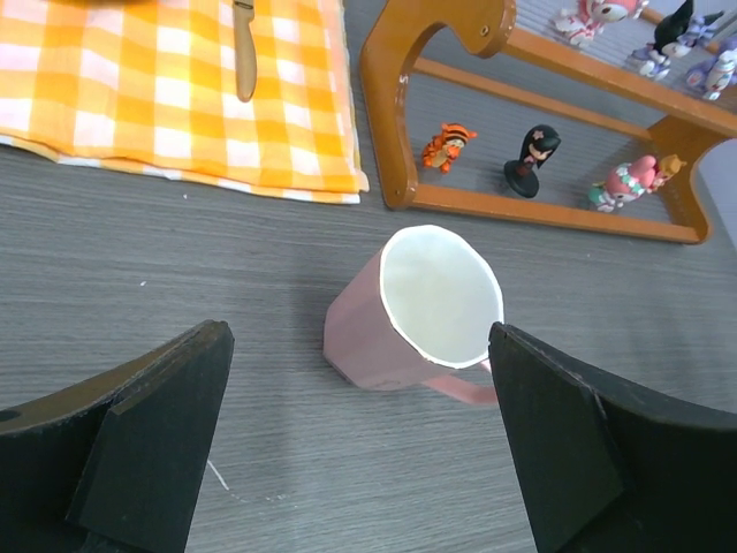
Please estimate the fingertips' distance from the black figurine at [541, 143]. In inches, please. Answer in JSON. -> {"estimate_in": 14}
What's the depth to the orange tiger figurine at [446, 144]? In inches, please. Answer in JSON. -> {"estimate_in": 15}
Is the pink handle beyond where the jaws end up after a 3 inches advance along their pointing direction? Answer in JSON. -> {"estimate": false}
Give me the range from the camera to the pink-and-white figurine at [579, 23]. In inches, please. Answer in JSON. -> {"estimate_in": 13}
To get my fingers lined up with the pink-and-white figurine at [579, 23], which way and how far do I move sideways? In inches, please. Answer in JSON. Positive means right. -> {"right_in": 6}
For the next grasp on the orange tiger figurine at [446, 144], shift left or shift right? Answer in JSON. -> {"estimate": "right"}
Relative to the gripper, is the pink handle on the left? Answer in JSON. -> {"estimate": false}
